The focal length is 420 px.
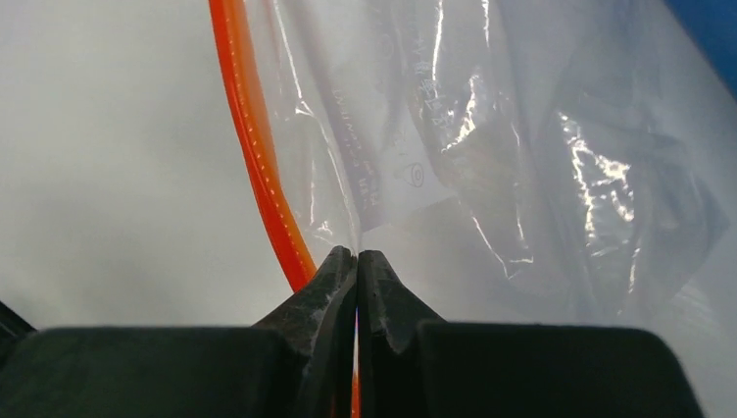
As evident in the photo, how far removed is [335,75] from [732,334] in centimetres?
31.0

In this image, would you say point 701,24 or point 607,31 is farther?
point 607,31

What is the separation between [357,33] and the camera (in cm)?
31.4

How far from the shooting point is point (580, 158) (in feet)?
0.91

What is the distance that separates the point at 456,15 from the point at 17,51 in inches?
15.67

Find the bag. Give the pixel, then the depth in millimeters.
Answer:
(462, 122), 297 millimeters

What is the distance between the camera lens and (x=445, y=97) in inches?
11.80

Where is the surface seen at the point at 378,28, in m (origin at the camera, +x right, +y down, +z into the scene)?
(0.008, -0.133, 0.310)

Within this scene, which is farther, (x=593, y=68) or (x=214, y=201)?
(x=214, y=201)

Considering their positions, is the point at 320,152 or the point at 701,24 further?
the point at 320,152

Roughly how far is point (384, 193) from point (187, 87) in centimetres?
18.6

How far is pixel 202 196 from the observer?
338mm

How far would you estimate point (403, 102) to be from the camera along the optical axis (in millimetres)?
308

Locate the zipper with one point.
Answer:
[251,142]

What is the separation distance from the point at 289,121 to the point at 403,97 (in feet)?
0.29

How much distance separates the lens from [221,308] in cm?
33.3

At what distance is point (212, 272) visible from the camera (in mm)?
335

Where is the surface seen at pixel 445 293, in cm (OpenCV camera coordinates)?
(5.4, 5.9, 29.5)

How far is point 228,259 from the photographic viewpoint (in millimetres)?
332
